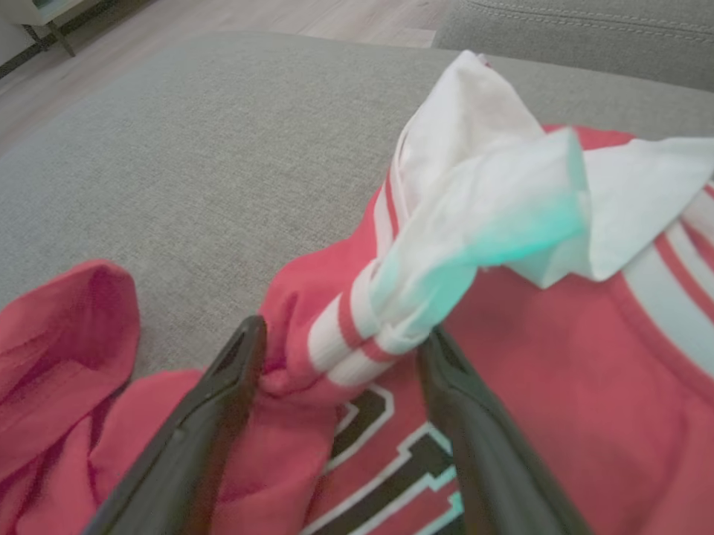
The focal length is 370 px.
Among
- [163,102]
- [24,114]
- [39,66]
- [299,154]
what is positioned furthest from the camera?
[39,66]

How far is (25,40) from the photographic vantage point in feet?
5.38

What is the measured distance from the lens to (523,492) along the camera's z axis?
0.187 feet

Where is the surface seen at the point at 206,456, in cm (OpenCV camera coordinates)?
(-2.8, 3.5, 6.4)

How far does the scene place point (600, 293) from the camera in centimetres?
11.4

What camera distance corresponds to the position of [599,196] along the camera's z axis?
124mm

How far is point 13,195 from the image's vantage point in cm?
23.5

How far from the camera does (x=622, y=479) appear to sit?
0.08 metres

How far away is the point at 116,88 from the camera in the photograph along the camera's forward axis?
0.31m

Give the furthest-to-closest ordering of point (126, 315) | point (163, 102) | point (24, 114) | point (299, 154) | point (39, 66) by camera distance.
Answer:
point (39, 66), point (24, 114), point (163, 102), point (299, 154), point (126, 315)

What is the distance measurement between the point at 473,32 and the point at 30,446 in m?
0.45

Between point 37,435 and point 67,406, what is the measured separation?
0.036 feet

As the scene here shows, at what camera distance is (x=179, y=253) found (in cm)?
16.1

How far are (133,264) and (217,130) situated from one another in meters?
0.10

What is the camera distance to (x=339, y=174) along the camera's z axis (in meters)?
0.17

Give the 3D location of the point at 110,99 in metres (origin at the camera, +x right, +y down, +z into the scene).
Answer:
(-0.203, -0.139, 0.297)

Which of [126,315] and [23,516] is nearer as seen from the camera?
[23,516]

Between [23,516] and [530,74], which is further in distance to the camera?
[530,74]

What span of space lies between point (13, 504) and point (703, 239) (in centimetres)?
22.1

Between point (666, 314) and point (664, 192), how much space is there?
0.125ft

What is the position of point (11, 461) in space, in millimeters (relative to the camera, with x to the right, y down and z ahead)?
(-99, 56, 92)

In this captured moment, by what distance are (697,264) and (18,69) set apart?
2406 mm

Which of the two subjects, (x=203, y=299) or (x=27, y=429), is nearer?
(x=27, y=429)
